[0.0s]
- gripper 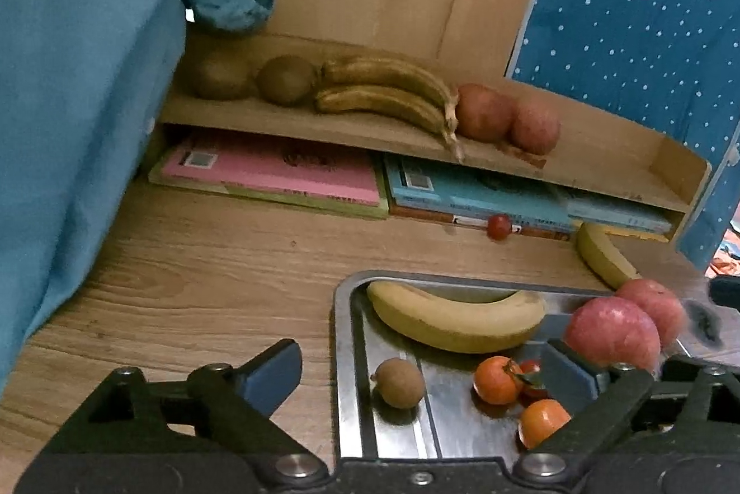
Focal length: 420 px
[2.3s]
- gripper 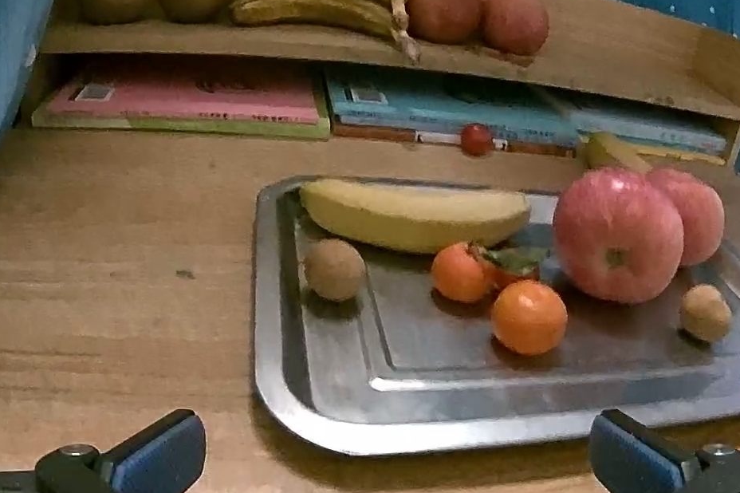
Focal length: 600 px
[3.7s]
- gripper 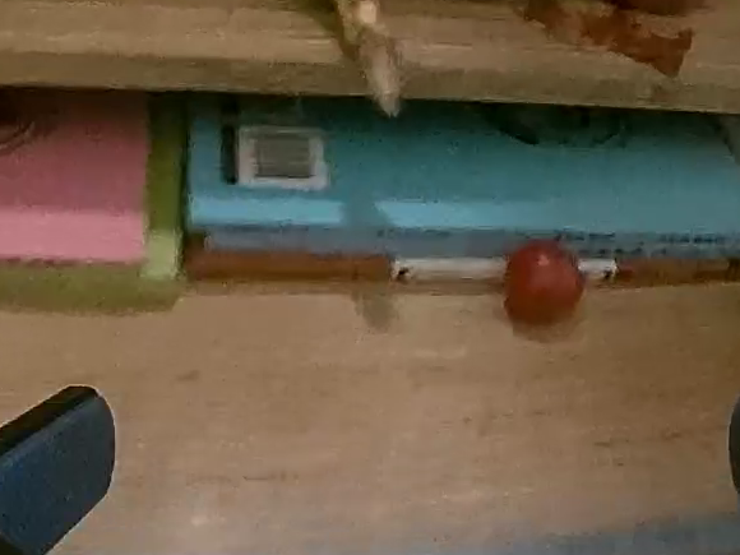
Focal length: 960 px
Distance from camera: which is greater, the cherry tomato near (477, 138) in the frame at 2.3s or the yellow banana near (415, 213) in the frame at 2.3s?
The cherry tomato
